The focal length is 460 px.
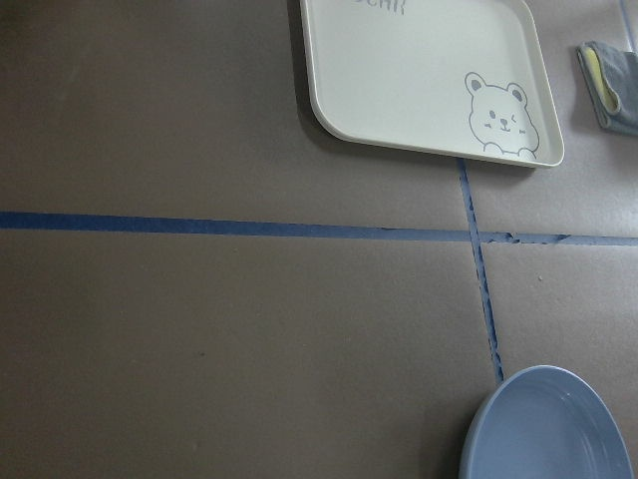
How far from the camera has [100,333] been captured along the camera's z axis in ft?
0.872

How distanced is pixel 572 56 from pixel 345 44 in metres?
0.359

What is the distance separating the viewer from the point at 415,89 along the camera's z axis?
438 millimetres

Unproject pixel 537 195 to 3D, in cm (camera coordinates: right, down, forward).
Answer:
(22.9, -4.9, 48.7)

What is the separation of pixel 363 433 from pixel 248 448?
8.4 centimetres

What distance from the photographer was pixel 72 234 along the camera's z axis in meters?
0.272

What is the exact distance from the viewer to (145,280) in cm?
28.4

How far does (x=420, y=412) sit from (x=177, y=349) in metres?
0.188

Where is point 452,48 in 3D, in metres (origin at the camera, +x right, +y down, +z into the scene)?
(0.137, -0.200, 0.479)

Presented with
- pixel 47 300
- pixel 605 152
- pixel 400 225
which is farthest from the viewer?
pixel 605 152

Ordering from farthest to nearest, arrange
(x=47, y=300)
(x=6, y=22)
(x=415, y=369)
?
(x=415, y=369)
(x=6, y=22)
(x=47, y=300)

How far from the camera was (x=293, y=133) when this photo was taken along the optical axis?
14.31 inches

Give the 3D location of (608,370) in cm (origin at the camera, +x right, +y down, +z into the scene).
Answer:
(29.3, 13.0, 46.9)

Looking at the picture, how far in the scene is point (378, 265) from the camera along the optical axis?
1.211 ft

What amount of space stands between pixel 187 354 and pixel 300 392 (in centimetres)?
8.0

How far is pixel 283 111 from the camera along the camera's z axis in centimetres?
36.4

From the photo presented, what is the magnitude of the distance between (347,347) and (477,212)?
19.4cm

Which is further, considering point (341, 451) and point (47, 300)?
point (341, 451)

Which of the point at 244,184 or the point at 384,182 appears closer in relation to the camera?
the point at 244,184

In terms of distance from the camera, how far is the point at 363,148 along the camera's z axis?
15.46 inches

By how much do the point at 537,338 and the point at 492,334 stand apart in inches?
2.26

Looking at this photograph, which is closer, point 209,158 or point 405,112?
point 209,158

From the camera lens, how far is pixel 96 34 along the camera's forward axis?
0.310m
